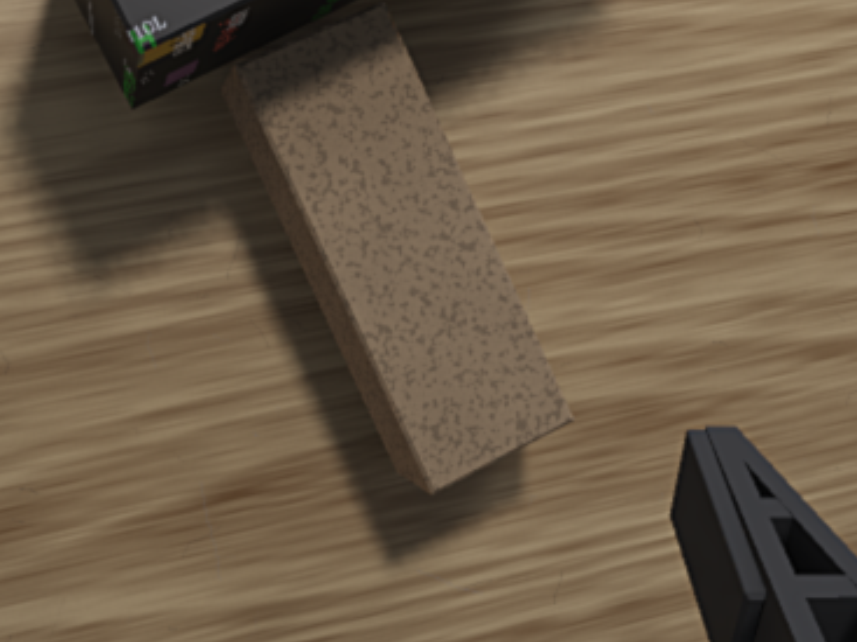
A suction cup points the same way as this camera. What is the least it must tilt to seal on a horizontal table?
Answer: Roughly 15°.
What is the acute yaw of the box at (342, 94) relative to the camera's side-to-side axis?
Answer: Roughly 65°.
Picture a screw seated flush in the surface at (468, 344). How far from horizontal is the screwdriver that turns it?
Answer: Roughly 90°.
